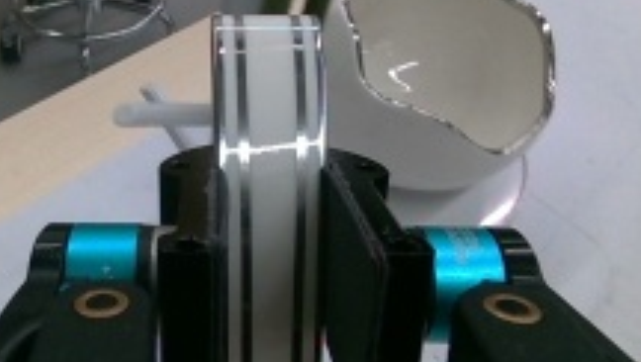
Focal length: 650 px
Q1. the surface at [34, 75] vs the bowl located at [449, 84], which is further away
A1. the surface at [34, 75]

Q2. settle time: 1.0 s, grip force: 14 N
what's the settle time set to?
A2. 1.0 s

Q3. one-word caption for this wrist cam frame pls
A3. Gripping

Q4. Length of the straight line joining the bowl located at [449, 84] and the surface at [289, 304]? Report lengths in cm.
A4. 33.0 centimetres

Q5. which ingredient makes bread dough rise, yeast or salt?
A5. yeast

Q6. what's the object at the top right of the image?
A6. white bowl with silver rim

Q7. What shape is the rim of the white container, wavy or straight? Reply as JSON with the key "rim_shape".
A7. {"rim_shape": "wavy"}

